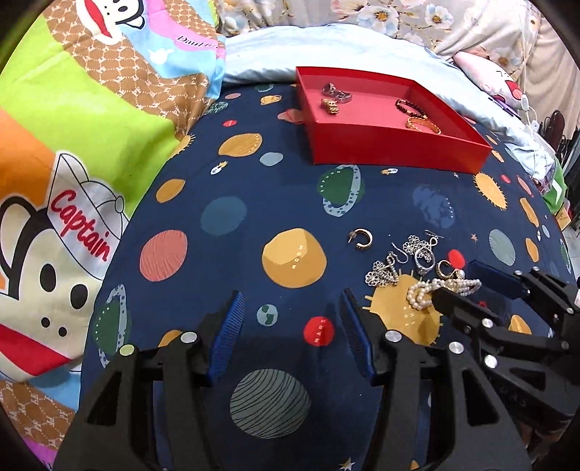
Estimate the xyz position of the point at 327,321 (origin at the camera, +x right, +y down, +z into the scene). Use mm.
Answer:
(24, 56, 135)

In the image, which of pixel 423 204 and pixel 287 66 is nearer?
pixel 423 204

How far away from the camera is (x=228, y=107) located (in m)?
0.316

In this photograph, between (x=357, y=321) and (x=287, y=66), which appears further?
(x=287, y=66)

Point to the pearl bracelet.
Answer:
(427,286)

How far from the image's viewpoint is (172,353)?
0.212 feet

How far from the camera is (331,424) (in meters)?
0.096

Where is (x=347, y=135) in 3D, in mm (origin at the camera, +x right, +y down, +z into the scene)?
(52, -92, 186)

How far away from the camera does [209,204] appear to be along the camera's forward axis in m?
0.190

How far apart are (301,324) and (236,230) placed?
0.290ft

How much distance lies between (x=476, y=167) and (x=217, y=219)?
12.65 inches

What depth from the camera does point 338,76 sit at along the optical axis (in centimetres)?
31.9

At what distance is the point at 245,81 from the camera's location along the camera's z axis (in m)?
0.354

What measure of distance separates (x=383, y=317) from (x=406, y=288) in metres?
0.030

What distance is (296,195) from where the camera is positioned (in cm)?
19.5

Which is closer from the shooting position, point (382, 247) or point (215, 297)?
point (215, 297)

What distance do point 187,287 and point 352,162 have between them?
7.52 inches

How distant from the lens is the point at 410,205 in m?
0.189
